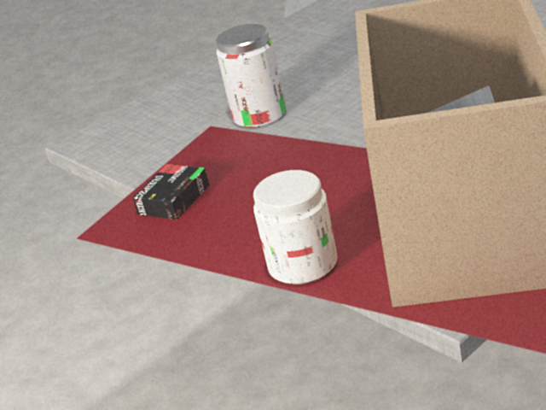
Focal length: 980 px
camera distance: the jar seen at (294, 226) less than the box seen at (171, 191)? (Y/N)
Y
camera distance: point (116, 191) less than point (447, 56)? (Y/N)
N
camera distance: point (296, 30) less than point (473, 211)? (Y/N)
N
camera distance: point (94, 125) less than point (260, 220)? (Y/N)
N
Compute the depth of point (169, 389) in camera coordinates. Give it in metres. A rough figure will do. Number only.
2.2
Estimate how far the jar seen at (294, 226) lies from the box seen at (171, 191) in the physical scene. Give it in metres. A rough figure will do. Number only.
0.3
